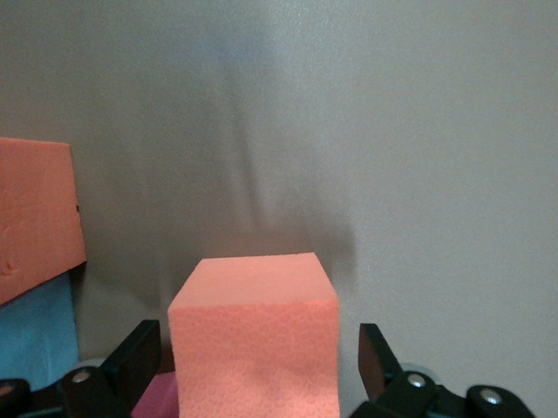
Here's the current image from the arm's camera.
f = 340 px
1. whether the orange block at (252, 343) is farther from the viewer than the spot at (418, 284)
no
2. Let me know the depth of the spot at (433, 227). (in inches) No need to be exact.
7 inches.
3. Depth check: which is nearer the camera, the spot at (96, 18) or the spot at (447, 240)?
The spot at (96, 18) is closer.
